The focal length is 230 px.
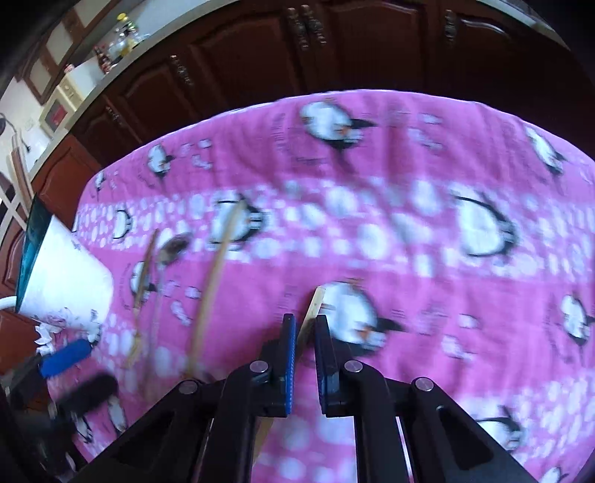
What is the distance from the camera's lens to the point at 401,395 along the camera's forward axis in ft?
0.222

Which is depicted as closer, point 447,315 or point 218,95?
point 447,315

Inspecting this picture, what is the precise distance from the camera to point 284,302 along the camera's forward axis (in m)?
0.142

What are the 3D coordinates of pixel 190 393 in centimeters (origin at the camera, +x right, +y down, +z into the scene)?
(-3.8, 4.5, 6.4)

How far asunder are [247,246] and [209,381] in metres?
0.100

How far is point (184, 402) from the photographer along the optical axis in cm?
5.9

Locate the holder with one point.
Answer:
(63, 282)

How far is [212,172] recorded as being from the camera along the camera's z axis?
0.615 feet

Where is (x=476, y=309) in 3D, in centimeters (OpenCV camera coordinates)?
(10.7, 2.7, 10.6)

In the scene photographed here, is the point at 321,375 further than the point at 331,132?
No

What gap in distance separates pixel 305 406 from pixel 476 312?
0.115 metres

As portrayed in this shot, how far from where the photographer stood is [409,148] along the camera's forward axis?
132mm

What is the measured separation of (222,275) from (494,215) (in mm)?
204

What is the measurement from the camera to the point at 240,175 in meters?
0.181

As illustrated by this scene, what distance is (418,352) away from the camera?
0.353 feet

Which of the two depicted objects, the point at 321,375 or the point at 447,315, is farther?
the point at 447,315

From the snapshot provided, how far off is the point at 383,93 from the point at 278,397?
200 mm

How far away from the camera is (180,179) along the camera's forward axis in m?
0.200
